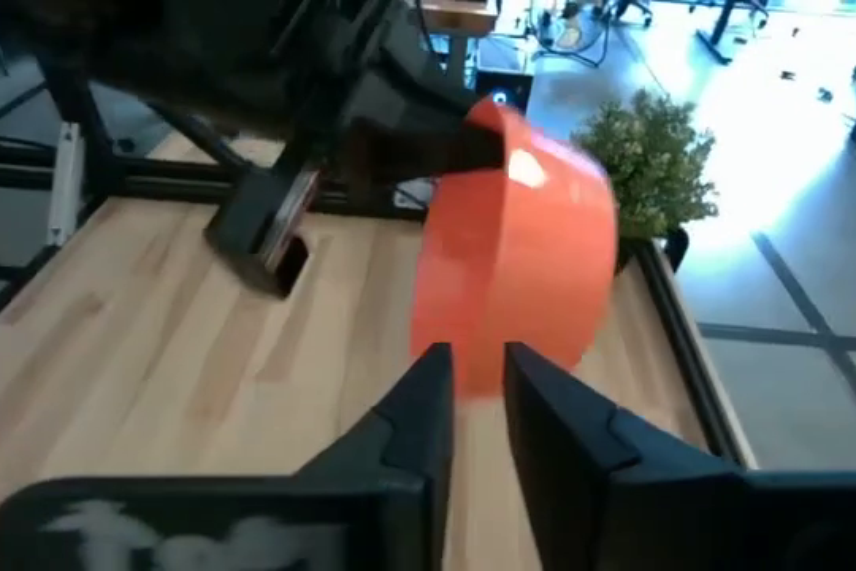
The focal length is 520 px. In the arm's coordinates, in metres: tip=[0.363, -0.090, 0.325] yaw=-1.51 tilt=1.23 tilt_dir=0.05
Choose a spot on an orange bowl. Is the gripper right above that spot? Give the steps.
Orange bowl: pixel (522, 237)
Spot straight below the gripper: below the picture
Offset right in the picture: about 0.018 m
Offset up in the picture: about 0.075 m
Picture right, in the arm's axes = (cos(yaw), sin(yaw)) = (cos(-1.51), sin(-1.51)) = (0.061, -0.998)
Picture up, in the arm's axes = (-sin(yaw), cos(yaw)) = (0.998, 0.061)
Move = offset right * picture right + offset up * picture up = 0.018 * (0.061, -0.998) + 0.075 * (0.998, 0.061) = (0.076, -0.013) m
Goal = tip + move = (0.363, -0.090) + (0.076, -0.013) = (0.439, -0.103) m
Distance to move = sqrt(0.076^2 + (-0.013)^2) = 0.077 m
Lined up (within 0.02 m)? 0.077 >= 0.02, so no
